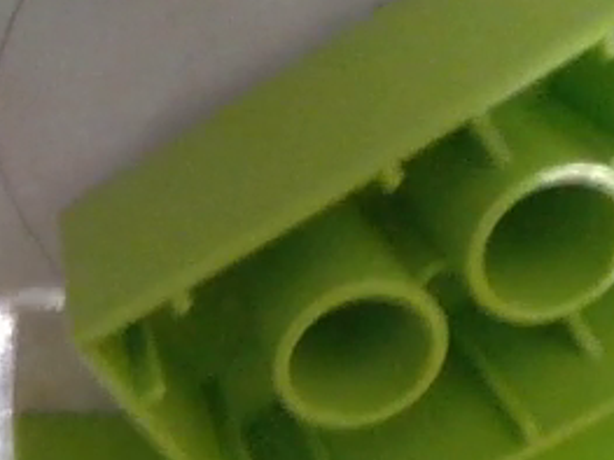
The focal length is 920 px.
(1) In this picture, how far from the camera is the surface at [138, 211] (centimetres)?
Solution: About 7.0 centimetres
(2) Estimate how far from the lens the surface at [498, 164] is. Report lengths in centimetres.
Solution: About 6.7 centimetres
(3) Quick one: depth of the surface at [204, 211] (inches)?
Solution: About 2.6 inches
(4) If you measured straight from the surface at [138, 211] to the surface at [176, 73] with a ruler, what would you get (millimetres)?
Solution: About 14 millimetres
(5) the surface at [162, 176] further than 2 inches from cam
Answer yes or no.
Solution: Yes
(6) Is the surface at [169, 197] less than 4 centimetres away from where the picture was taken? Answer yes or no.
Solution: No
